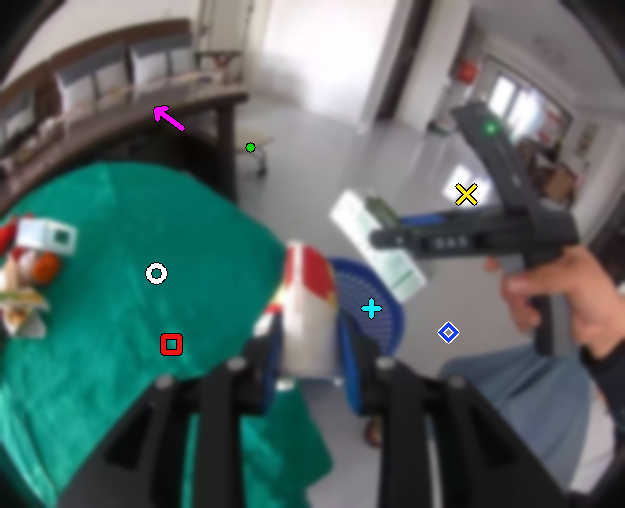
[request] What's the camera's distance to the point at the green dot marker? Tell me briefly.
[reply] Somewhere near 87.3 cm.
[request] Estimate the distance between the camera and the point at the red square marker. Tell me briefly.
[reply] Around 15.1 cm.
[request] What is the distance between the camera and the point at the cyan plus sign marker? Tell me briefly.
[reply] I'd estimate 57.2 cm.
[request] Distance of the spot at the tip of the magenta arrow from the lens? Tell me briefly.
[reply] 41.0 cm, roughly.
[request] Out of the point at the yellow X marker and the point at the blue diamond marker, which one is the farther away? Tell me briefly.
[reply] The point at the yellow X marker.
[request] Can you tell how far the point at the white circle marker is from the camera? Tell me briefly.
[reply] I'd estimate 18.6 cm.
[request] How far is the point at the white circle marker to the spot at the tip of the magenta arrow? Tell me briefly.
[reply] Roughly 51.4 cm.
